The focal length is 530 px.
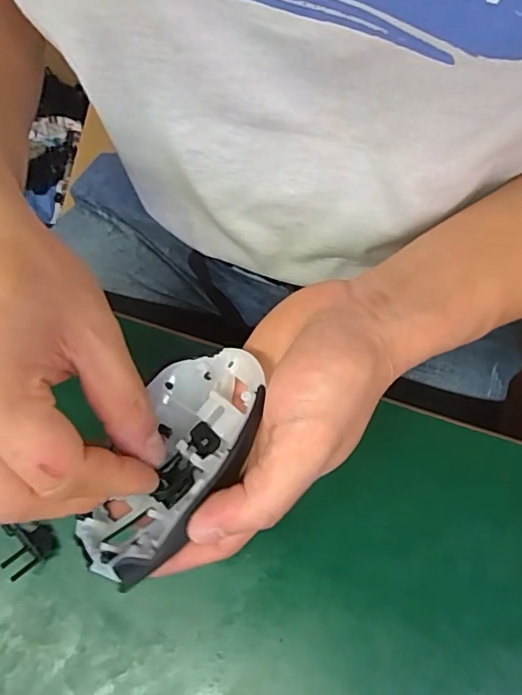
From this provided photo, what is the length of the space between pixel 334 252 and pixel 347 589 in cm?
20.4

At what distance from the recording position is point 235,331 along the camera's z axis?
1.465 ft

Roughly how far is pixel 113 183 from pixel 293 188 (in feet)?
0.776

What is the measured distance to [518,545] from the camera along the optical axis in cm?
30.3

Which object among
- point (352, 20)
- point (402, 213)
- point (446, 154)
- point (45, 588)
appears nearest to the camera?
point (352, 20)

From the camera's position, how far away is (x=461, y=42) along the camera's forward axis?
0.193m

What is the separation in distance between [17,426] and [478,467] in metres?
0.257

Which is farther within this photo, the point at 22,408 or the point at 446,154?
the point at 446,154

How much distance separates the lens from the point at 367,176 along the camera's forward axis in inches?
10.96

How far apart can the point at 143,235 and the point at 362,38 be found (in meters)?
0.302

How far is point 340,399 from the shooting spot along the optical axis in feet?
0.721

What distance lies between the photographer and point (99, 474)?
0.738ft

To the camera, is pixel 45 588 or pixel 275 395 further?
pixel 45 588

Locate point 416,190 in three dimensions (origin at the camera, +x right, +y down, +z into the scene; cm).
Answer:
(8.3, -8.3, 27.1)

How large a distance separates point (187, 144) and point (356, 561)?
0.258 m

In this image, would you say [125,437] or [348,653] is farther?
[348,653]

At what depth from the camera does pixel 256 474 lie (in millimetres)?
225

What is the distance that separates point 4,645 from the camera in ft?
1.025

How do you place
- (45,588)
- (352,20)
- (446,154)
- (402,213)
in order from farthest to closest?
(45,588) → (402,213) → (446,154) → (352,20)

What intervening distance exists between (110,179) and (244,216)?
0.658ft

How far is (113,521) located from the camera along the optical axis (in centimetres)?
27.5

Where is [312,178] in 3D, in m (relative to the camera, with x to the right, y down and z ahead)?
(0.030, -0.095, 0.298)

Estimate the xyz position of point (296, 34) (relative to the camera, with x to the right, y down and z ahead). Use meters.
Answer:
(0.016, -0.131, 0.221)
